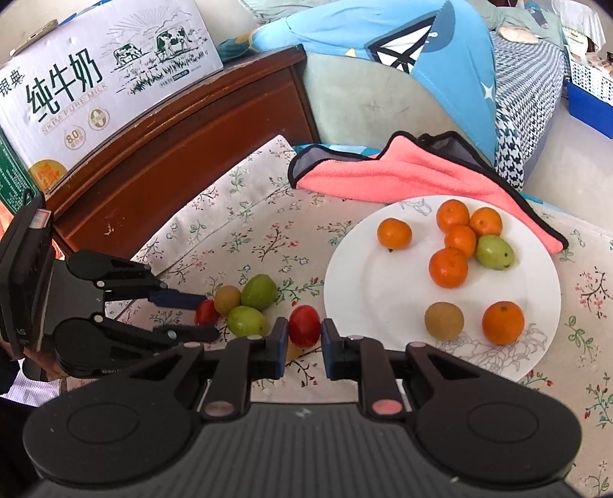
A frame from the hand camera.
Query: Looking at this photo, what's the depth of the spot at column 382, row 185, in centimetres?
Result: 30.6 centimetres
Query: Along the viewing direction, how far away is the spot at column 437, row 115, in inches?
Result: 11.6 inches
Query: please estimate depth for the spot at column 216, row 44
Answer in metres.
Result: 0.584 metres
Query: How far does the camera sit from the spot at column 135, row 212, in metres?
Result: 0.344 metres
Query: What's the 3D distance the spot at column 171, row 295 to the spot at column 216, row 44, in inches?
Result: 27.8 inches
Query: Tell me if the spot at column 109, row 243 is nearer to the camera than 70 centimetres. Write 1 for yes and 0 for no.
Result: 1
